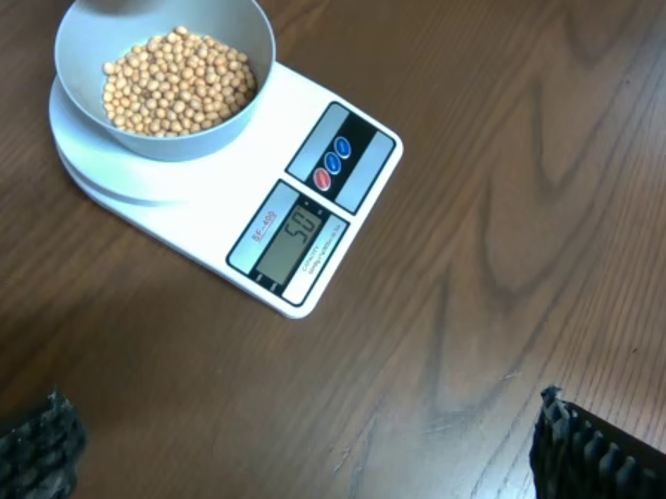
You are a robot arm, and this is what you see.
gripper axis vs the scale at <259, 206>: inside 0.91 inches? No
What does the arm have to do, in the gripper's frame, to bring its fingertips to the bowl at <115, 17> in inches? Shift 4.7 inches to the left, 2.9 inches up and 10.1 inches forward.
I need to know whether the display at <300, 228> is less than 4.7 inches from the hand's fingertips. No
Please report the distance between the lens and the scale at <259, 206>. Use inches. Close to 12.3 inches.
